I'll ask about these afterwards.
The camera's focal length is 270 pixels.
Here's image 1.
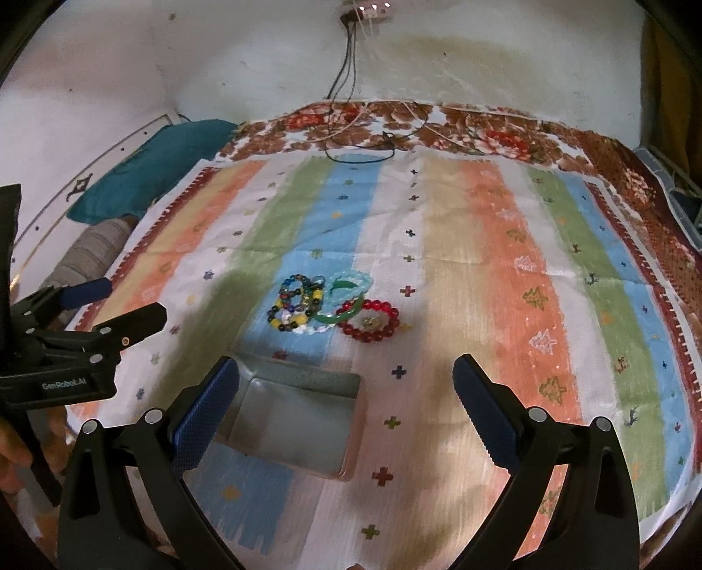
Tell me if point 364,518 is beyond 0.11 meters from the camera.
Yes

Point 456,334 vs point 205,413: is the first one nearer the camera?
No

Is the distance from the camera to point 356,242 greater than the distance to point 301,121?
No

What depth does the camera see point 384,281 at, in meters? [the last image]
Maybe 0.368 meters.

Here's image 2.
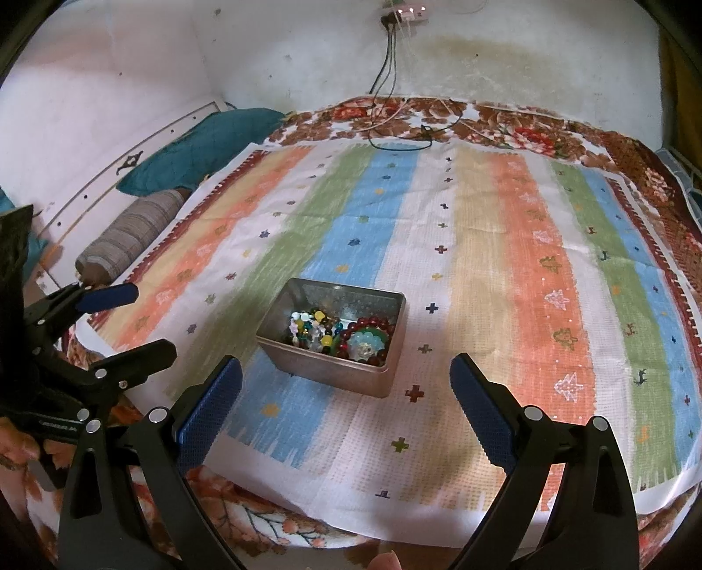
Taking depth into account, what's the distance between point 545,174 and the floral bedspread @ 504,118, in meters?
Somewhere around 0.328 meters.

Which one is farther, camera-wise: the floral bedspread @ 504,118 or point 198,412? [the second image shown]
Farther: the floral bedspread @ 504,118

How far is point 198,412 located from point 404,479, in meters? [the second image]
I'd say 0.206 meters.

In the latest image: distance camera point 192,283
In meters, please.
It's about 0.442 meters away.

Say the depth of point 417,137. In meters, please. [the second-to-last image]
0.683 meters, roughly.

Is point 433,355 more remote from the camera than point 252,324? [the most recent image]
No

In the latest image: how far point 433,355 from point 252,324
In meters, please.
Approximately 0.241 meters.

